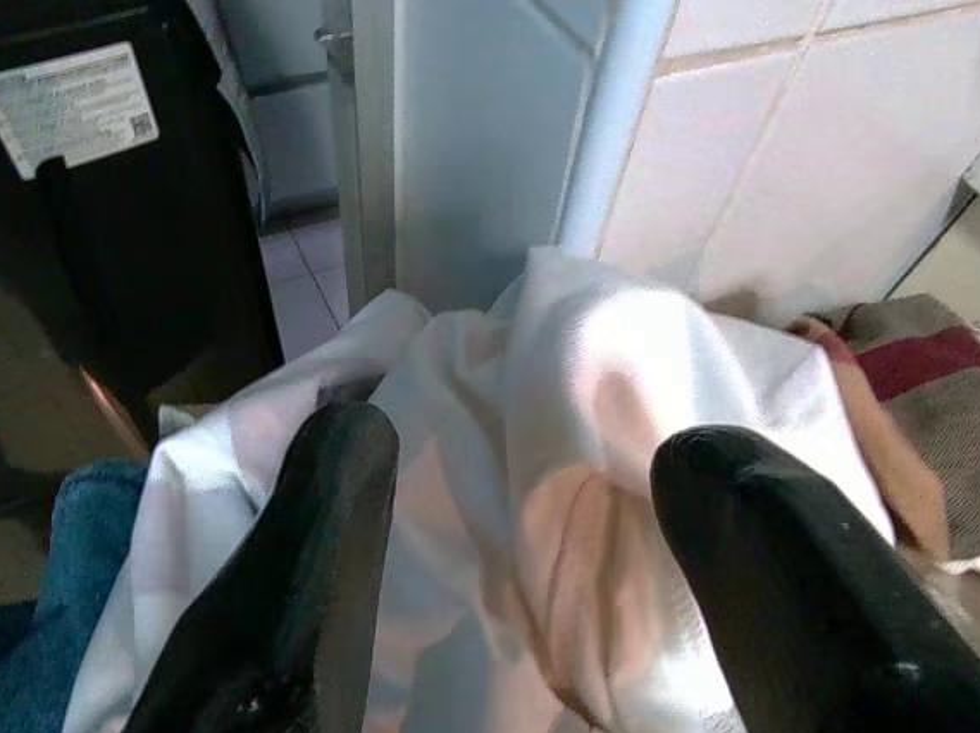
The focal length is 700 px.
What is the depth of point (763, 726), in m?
0.073
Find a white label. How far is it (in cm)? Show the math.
Location: (66, 107)
Edge pixels: (51, 58), (82, 164)
Apparent size = √((82 − 51)² + (164 − 58)²) = 110 px
Actual size ≈ 5.1 cm
Depth = focal length × actual size ÷ apparent size = 700 × 5.1 ÷ 110 = 32.5 cm
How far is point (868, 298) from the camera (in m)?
0.320
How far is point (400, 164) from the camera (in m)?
0.322
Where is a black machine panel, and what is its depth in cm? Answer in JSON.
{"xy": [92, 329], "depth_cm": 46.3}
